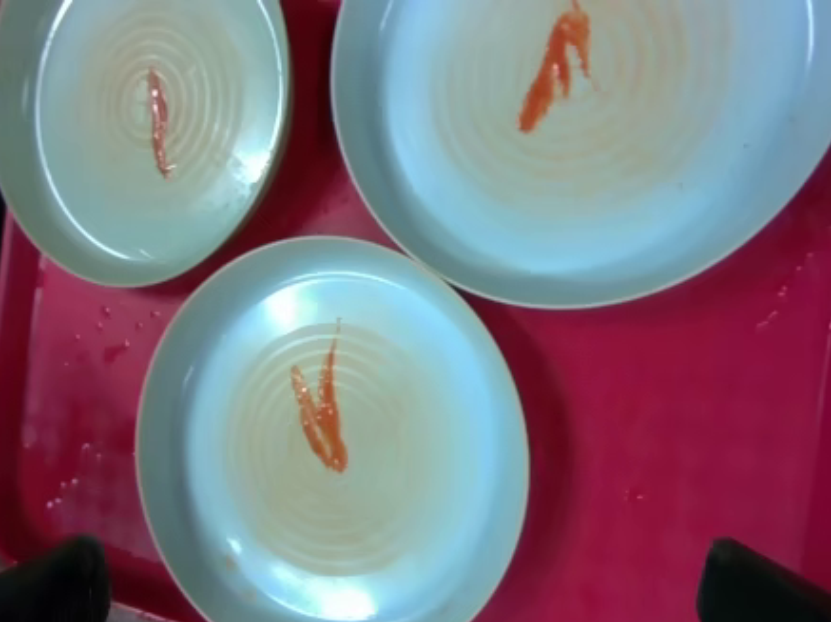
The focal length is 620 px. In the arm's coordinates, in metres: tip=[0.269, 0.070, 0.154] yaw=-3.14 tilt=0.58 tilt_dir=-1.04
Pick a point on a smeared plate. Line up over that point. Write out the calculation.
Smeared plate: at (128, 225)
Going straight down, the gripper lands at: (528, 455)
Gap right in the image ≈ -0.204 m
Gap up in the image ≈ 0.107 m
Image right, in the arm's axes = (cos(yaw), sin(yaw)) = (cos(-3.14), sin(-3.14)) = (-1.000, -0.002)
Image up, in the arm's axes = (-sin(yaw), cos(yaw)) = (0.002, -1.000)
Move = gap right * image right + gap up * image up = -0.204 * (-1.000, -0.002) + 0.107 * (0.002, -1.000) = (0.204, -0.107) m
Goal = tip + move = (0.269, 0.070) + (0.204, -0.107) = (0.473, -0.037) m
Distance to move = sqrt(0.204^2 + (-0.107)^2) = 0.230 m
Lined up before moving (within 0.02 m)? 0.230 >= 0.02, so no
